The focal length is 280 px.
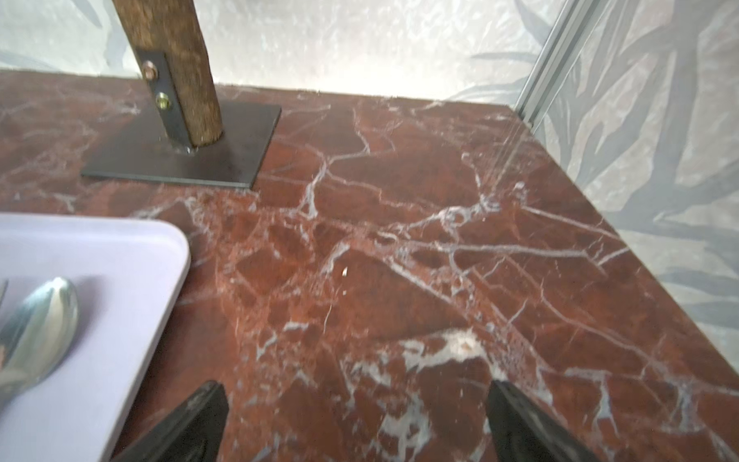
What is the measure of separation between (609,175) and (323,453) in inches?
16.18

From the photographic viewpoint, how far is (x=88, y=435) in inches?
4.63

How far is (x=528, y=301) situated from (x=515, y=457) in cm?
13.8

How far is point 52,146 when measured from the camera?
0.246 meters

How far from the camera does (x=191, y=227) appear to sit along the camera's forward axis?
20.5 cm

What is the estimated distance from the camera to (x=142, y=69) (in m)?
0.218

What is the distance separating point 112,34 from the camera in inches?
13.84

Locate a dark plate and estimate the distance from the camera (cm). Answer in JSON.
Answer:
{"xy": [225, 157], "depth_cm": 26.0}

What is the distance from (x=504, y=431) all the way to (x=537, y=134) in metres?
0.483

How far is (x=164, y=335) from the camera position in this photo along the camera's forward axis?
0.151 meters

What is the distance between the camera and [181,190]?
9.07 inches

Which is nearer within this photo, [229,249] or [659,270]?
[229,249]

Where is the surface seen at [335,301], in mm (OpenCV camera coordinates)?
(-23, 43, 180)

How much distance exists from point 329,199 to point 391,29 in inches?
10.97

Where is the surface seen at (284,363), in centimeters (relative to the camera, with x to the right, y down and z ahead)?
(-4.8, 6.9, 15.1)

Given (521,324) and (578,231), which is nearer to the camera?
(521,324)

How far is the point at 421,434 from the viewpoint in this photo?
13.9cm

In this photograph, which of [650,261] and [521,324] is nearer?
[521,324]
